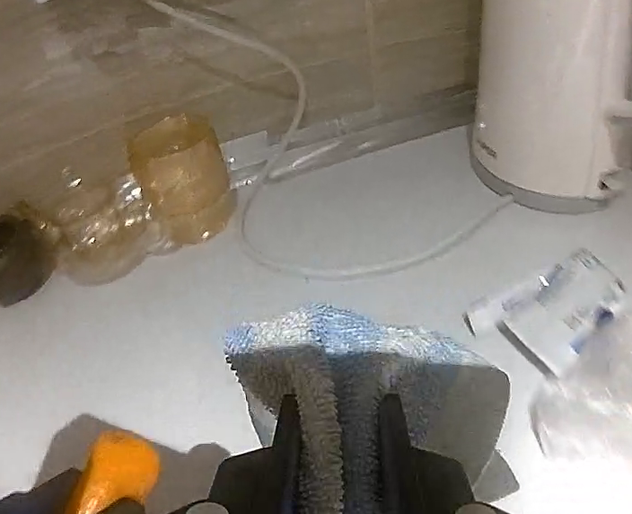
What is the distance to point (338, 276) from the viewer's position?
0.402 metres

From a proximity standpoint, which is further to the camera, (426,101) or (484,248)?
(426,101)

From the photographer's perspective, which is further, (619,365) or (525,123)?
(525,123)

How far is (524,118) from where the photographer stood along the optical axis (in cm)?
39.5

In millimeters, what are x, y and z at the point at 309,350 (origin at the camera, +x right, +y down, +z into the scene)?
(-1, 19, 113)

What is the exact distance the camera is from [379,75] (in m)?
0.500

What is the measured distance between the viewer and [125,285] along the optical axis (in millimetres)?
429

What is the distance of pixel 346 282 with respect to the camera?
15.62 inches

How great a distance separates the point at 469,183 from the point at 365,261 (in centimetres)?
13.2

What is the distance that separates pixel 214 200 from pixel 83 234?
111 mm

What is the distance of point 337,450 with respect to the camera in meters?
0.103

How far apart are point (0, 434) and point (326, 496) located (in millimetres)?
330

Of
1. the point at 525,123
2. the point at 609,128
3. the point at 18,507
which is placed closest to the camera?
the point at 18,507

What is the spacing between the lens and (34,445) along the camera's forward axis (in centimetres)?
32.0

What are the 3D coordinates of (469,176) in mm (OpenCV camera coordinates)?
(137, -73, 479)

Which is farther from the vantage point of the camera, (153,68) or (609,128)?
(153,68)

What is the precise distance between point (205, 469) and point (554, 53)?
0.359 m

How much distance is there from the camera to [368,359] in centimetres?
11.5

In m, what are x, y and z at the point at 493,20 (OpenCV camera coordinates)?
(0.134, -0.183, 0.382)

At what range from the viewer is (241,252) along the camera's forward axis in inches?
17.29

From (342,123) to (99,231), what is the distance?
0.807ft

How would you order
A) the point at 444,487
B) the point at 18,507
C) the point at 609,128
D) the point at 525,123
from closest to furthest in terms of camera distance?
the point at 444,487 < the point at 18,507 < the point at 609,128 < the point at 525,123

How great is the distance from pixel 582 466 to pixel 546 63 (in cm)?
27.3
